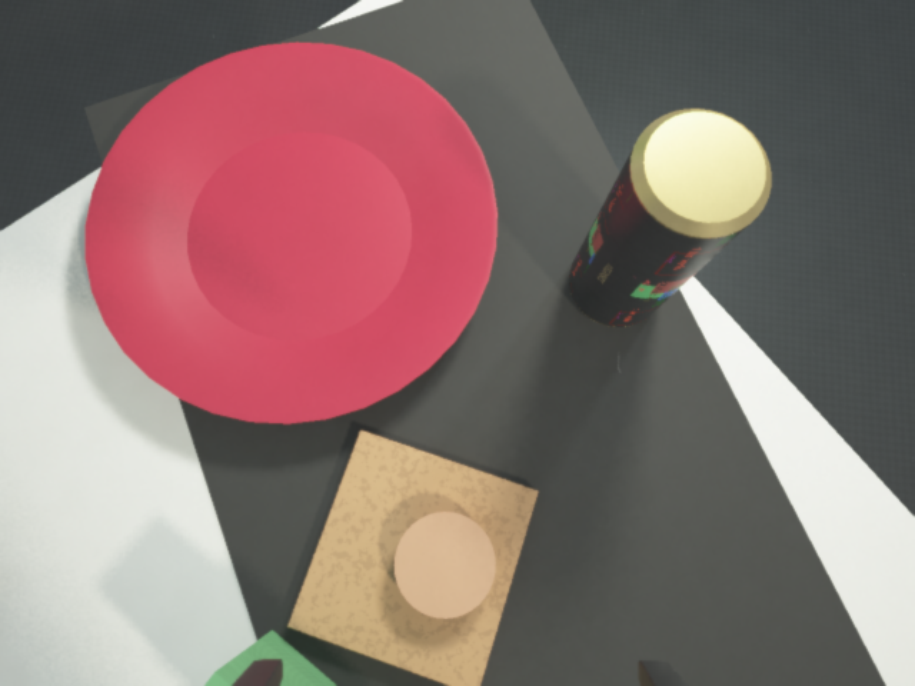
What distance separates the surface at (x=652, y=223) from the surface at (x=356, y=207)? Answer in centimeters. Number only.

18.8

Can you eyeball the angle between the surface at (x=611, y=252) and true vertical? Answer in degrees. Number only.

0

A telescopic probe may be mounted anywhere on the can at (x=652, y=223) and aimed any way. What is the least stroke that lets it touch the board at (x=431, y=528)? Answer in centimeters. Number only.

9.7

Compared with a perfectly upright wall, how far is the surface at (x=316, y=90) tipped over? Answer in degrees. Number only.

67

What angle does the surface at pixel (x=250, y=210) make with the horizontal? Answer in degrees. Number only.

0

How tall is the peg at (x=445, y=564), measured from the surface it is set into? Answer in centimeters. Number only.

1.4

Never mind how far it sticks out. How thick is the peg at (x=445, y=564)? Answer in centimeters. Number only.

4.8

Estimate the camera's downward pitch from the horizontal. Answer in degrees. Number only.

76

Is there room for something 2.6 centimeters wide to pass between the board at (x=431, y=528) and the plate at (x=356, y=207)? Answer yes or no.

no

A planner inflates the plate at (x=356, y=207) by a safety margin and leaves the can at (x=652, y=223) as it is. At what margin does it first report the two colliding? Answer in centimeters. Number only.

4.3

